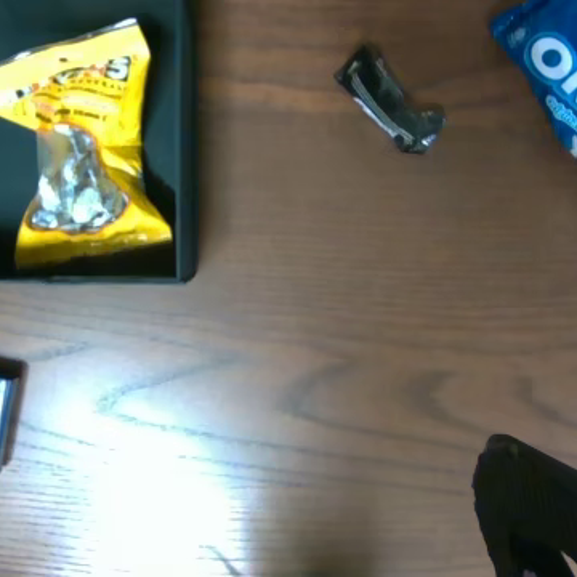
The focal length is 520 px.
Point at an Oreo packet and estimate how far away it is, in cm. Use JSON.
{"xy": [542, 31], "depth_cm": 33.4}
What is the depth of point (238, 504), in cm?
39.6
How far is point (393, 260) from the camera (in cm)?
38.1
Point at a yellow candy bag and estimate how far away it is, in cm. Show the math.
Position in the image: (66, 88)
Edge pixels: (52, 45), (108, 252)
Apparent size = √((108 − 52)² + (252 − 45)²) = 214 px
Real size ≈ 13.5 cm
Depth = focal length × real size ÷ apparent size = 520 × 13.5 ÷ 214 = 32.8 cm
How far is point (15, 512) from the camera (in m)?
0.402
